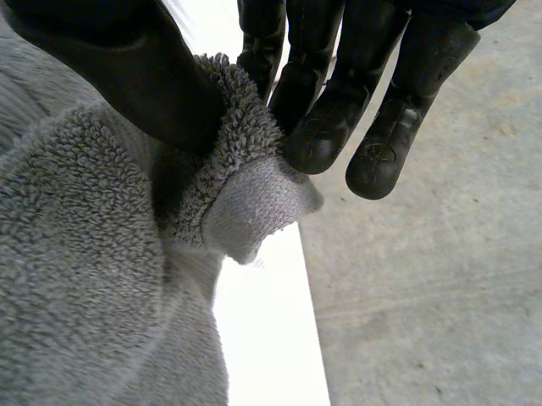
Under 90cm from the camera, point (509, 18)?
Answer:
yes
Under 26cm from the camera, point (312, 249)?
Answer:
no
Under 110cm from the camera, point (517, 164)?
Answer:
yes
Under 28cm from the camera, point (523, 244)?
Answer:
no
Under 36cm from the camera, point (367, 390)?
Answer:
no
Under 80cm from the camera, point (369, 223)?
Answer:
yes
